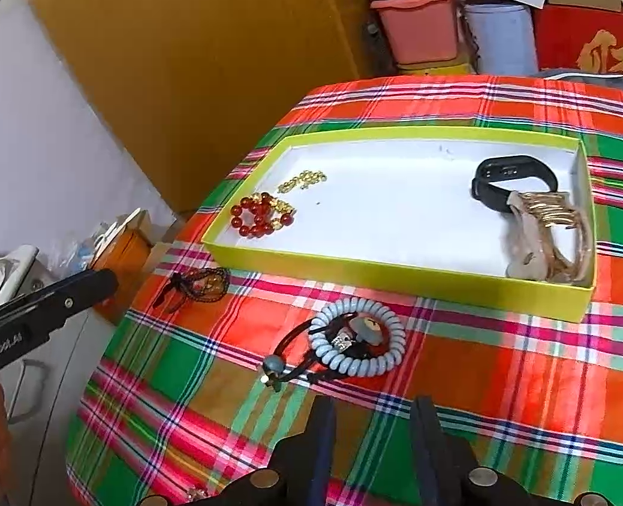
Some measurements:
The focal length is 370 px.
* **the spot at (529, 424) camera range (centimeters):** 14.3
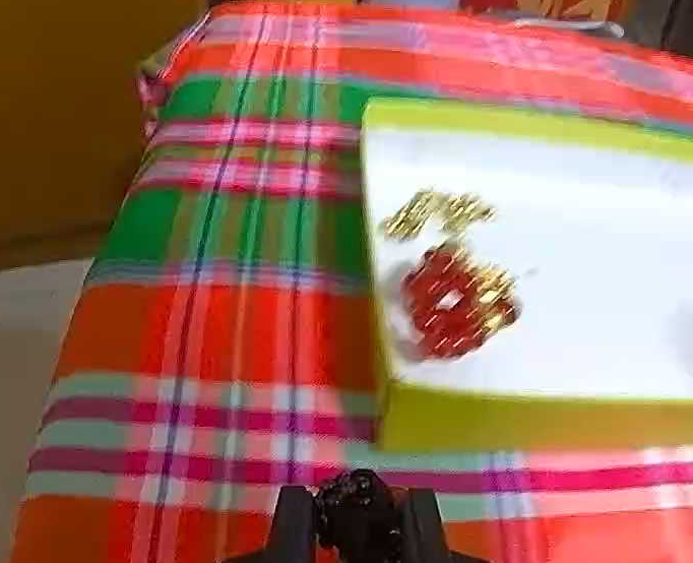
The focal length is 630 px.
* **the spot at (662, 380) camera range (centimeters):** 20.4
